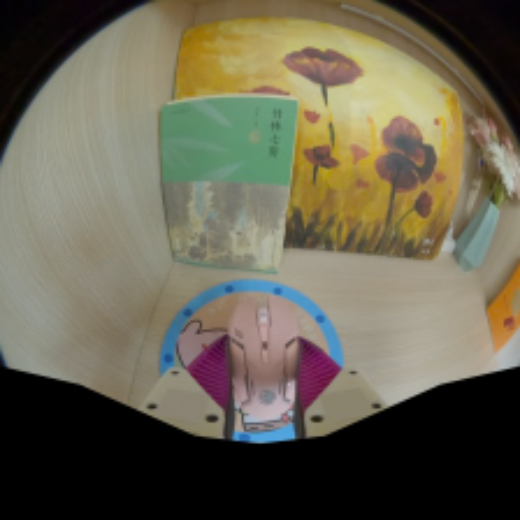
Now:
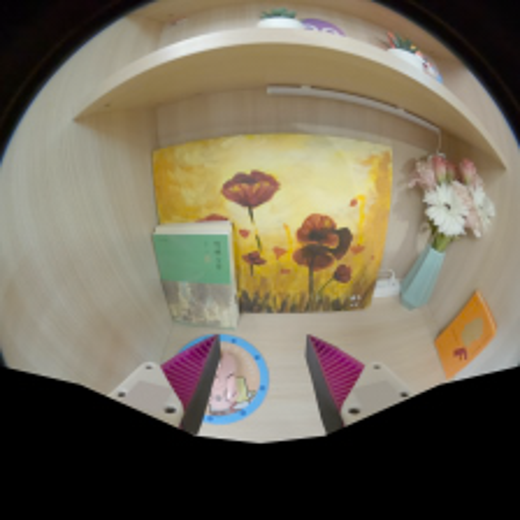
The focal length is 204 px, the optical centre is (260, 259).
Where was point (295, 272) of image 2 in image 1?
[375, 189]
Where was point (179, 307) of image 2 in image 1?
[187, 232]
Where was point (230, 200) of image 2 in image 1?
[296, 73]
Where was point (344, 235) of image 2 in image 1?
[430, 154]
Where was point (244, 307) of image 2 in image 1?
[292, 238]
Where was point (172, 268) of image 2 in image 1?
[186, 157]
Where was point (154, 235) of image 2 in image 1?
[164, 108]
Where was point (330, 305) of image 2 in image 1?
[403, 247]
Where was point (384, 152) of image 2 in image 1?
[451, 92]
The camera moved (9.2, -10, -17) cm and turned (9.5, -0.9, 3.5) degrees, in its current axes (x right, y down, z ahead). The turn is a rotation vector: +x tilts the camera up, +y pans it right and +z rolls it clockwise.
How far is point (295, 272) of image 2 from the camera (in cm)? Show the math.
In image 1: (375, 189)
Lens distortion: too large to triangulate
Depth by eye ≈ 43.3 cm
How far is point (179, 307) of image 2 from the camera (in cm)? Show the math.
In image 1: (187, 232)
Lens distortion: too large to triangulate
Depth by eye ≈ 44.9 cm
